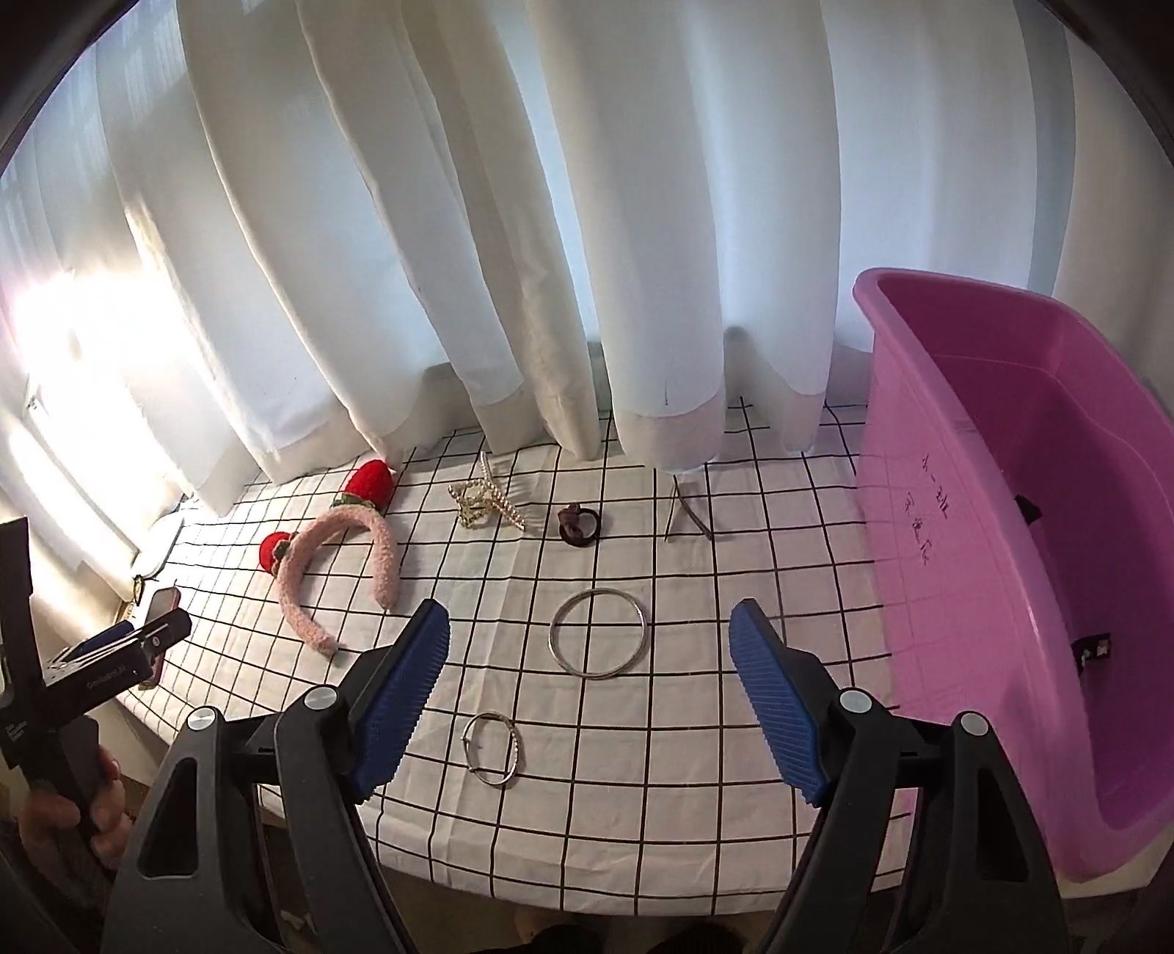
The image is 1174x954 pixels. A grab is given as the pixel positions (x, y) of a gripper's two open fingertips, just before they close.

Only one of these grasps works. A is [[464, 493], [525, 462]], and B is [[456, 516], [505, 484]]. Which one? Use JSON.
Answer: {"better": "B", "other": "blocked"}

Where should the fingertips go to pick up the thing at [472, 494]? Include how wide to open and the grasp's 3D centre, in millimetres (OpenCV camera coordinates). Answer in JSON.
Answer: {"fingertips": [[453, 520], [510, 487]], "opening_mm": 61, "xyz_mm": [-99, 3, 410]}

